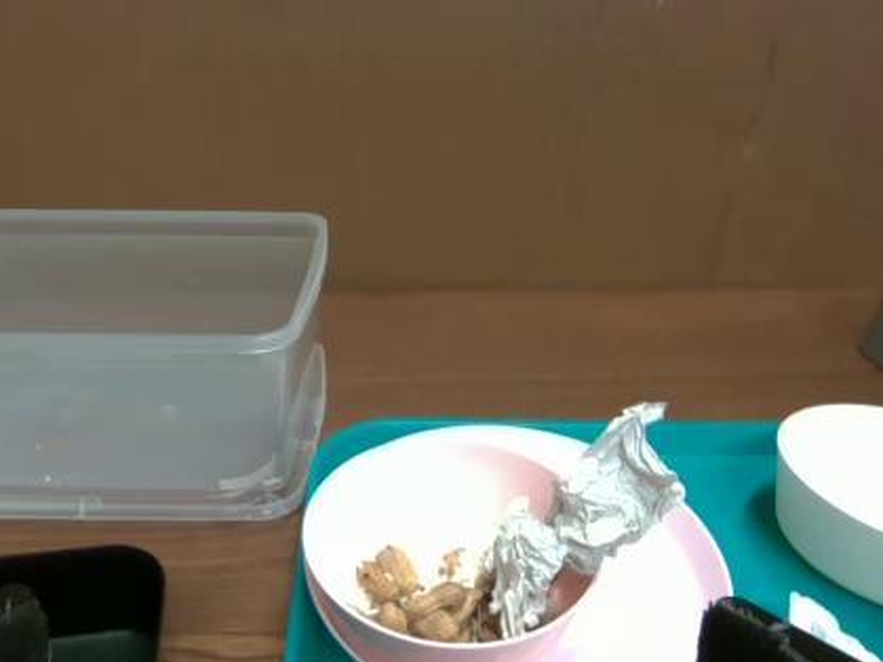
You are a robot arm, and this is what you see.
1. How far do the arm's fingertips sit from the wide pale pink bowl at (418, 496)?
9.3 inches
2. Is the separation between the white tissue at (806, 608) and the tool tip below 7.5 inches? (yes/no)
No
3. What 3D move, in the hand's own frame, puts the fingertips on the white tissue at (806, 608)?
Right 7.1 inches, down 5.4 inches and forward 5.6 inches
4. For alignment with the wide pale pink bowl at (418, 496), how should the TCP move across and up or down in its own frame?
Right 0.8 inches and down 4.9 inches
